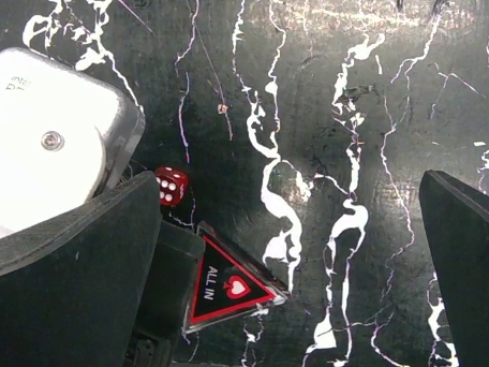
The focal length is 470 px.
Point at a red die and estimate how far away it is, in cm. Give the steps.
Pixel: (171, 177)
Edge pixels: (171, 169), (171, 206)
Apparent size = 206 - 169 = 37 px
Physical size ≈ 2.2 cm
Distance from the camera = focal length × physical size / apparent size = 470 × 2.2 / 37 = 27.9 cm
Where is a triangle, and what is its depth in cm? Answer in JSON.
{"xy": [237, 288], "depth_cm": 27.9}
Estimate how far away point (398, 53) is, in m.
0.27
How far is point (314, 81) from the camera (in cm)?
27.3
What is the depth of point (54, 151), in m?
0.13
